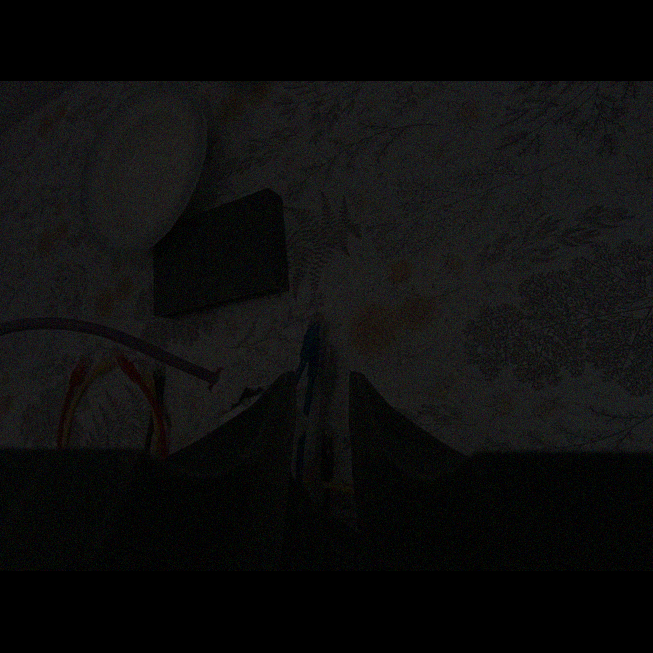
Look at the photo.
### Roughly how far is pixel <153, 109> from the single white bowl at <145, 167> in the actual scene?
6.6 cm

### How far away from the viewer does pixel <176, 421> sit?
44.3 cm

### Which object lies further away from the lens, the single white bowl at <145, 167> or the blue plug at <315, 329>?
The single white bowl

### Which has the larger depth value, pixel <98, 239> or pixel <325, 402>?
Pixel <98, 239>

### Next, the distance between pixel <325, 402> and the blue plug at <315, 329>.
6.6 cm

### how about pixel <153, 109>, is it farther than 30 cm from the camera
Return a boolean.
True

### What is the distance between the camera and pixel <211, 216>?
42.4 cm

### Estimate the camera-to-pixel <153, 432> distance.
44.4 cm

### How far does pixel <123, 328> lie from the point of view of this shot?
49.9 cm

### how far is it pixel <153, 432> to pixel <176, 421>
2.9 cm

